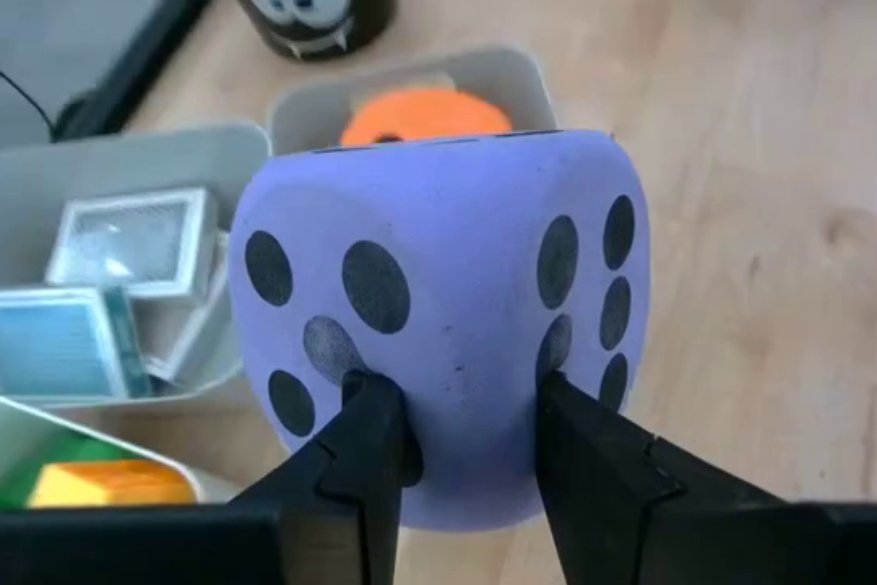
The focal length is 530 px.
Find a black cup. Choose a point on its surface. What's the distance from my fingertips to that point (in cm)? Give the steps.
Where the fingertips would meet: pixel (460, 390), depth: about 11.0 cm
Black cup: pixel (312, 30), depth: about 35.5 cm
Ahead = object depth - fingertip depth = 35.5 - 11.0 = 24.5 cm
Right of the fingertips: about -7.8 cm
Down from the fingertips: about -20.1 cm
Distance = sqrt(ahead^2 + right^2 + down^2) = sqrt(24.5^2 + (-7.8)^2 + (-20.1)^2) = 32.6 cm
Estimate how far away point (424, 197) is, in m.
0.088
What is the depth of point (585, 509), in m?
0.075
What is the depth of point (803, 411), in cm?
25.6
